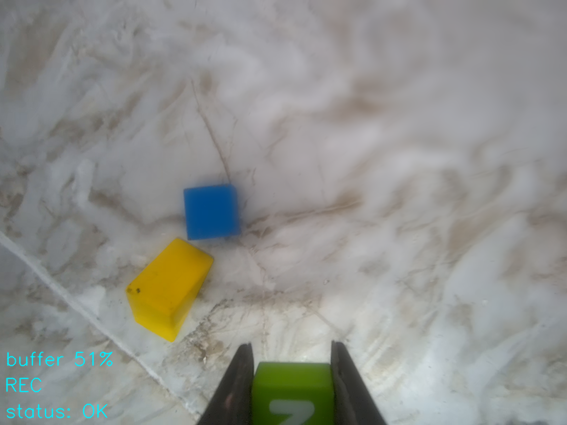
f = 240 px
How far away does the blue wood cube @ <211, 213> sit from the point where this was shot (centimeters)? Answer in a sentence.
The distance between the lens and the blue wood cube @ <211, 213> is 14.6 centimetres.
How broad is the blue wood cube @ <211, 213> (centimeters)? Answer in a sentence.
A grasp on the blue wood cube @ <211, 213> requires a jaw opening of about 3.2 centimetres.
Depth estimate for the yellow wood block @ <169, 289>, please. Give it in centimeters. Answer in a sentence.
The estimated depth of the yellow wood block @ <169, 289> from the camera is 13.7 centimetres.
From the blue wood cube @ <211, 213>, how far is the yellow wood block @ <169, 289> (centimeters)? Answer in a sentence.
The estimated distance from the yellow wood block @ <169, 289> to the blue wood cube @ <211, 213> is 4.7 centimetres.
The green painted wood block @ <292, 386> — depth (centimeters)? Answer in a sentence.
The green painted wood block @ <292, 386> is at a depth of 7.4 centimetres.
